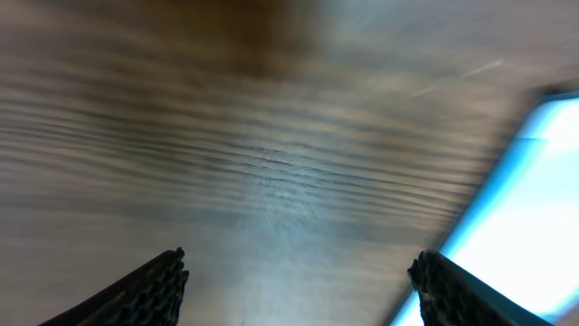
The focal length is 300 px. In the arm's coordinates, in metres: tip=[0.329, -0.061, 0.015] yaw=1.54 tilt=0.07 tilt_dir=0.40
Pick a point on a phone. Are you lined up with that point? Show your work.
Phone: pixel (511, 241)
Spot straight below the gripper: (286, 215)
Error right in the picture ~ 0.094 m
Error up in the picture ~ -0.011 m
Picture right, in the arm's axes = (cos(yaw), sin(yaw)) = (cos(1.54), sin(1.54)) = (0.031, 1.000)
Picture up, in the arm's axes = (-sin(yaw), cos(yaw)) = (-1.000, 0.031)
Move = error right * picture right + error up * picture up = 0.094 * (0.031, 1.000) + (-0.011) * (-1.000, 0.031) = (0.014, 0.094) m
Target = tip + move = (0.329, -0.061) + (0.014, 0.094) = (0.343, 0.033) m
Length of the move = sqrt(0.014**2 + 0.094**2) = 0.095 m
Lined up (within 0.02 m)? 0.095 >= 0.02, so no
